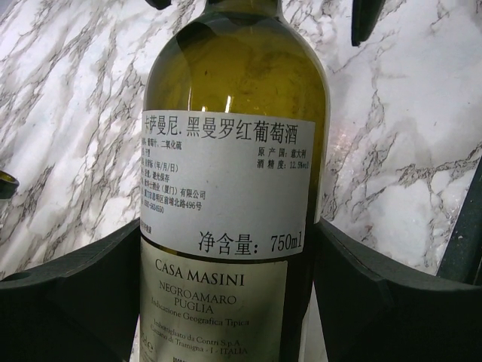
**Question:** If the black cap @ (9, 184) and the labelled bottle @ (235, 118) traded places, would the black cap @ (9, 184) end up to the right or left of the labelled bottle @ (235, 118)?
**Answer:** Right

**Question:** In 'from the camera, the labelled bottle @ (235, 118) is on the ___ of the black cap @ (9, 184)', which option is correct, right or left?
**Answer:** Right

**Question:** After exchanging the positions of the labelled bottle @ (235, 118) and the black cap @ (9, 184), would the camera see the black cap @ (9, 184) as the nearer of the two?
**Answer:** Yes

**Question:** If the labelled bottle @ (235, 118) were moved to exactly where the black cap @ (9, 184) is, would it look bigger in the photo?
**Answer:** No

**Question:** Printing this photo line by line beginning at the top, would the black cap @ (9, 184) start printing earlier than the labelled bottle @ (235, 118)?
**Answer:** No

